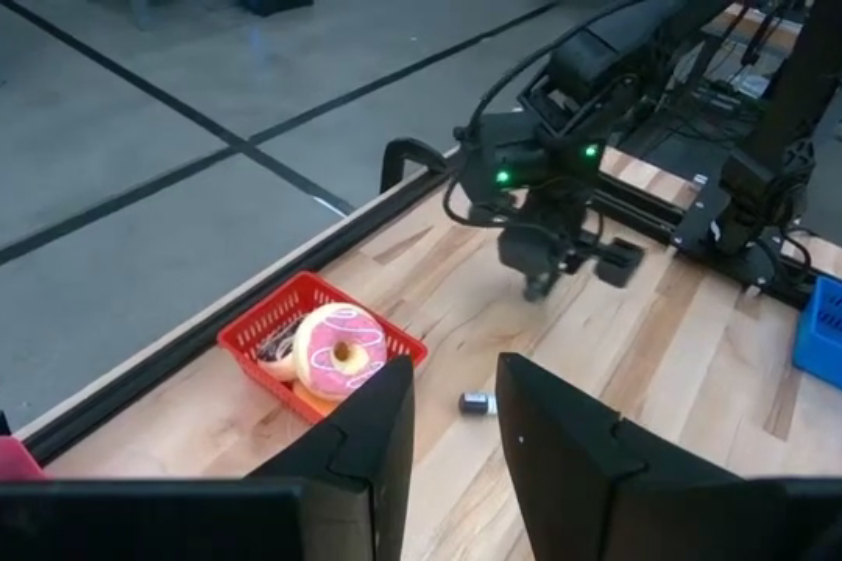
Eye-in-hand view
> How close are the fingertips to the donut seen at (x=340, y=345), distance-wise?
around 12.9 inches
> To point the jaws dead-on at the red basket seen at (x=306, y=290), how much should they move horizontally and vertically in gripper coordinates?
4.7 inches left; 4.8 inches down
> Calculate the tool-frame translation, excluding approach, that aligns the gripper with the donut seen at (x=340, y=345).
2.9 inches left; 5.4 inches down
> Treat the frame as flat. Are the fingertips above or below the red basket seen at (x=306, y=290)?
below
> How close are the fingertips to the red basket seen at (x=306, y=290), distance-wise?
around 16.2 inches
